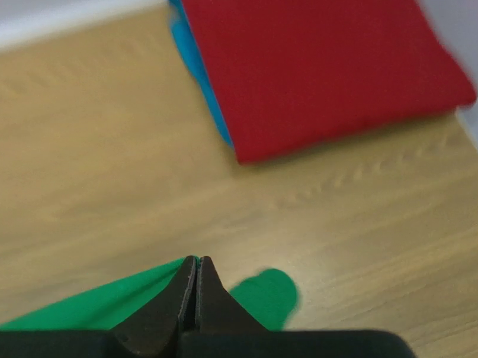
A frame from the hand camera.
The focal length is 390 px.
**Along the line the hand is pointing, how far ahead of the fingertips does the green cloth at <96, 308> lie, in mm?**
86 millimetres

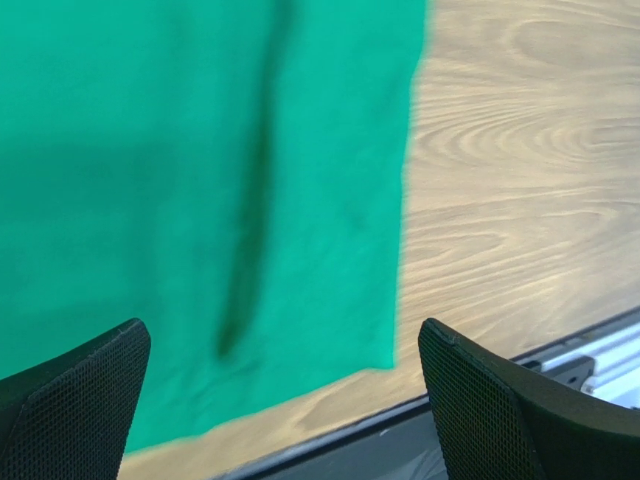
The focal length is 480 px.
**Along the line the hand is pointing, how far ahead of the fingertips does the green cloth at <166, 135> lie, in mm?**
105 millimetres

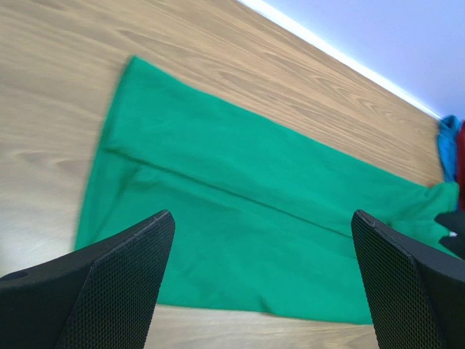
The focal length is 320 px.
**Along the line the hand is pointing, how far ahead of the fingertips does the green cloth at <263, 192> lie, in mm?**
155 millimetres

